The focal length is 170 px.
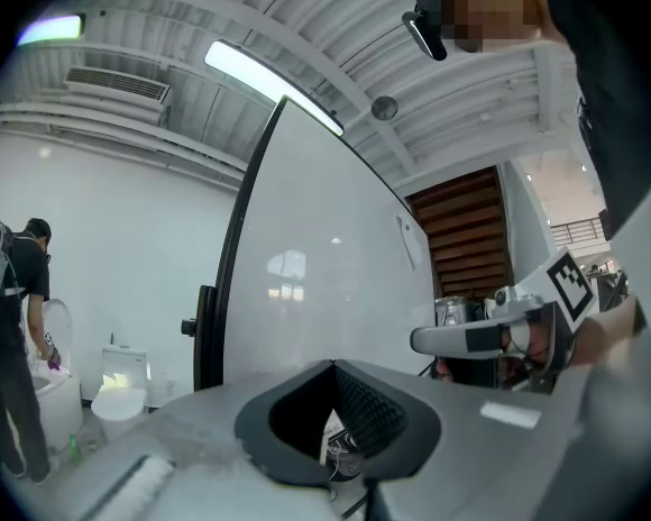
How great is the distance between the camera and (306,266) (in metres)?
0.346

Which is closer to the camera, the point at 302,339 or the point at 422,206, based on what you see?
the point at 302,339

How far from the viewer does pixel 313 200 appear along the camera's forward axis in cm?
39.5

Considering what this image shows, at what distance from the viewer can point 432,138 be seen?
4.380 ft

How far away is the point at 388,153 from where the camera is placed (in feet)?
5.164

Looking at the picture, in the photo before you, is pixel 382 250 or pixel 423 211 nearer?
pixel 382 250

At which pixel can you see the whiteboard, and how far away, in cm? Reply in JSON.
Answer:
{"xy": [322, 275], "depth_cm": 37.4}

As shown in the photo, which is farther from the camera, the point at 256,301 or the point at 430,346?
the point at 256,301

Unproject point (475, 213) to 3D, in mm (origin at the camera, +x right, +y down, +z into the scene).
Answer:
(1942, -640, 1763)

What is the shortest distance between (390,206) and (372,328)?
1.763ft

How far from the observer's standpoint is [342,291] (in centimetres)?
41.3

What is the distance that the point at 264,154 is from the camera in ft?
1.019

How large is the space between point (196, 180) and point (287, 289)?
2.032 metres

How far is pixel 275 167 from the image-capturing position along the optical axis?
327 millimetres

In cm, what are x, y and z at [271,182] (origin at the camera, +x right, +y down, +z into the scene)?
(-10.7, -15.6, 31.4)

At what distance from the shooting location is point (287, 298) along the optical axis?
0.985ft

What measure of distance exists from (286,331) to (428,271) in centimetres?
105.6

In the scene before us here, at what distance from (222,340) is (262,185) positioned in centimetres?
27.1
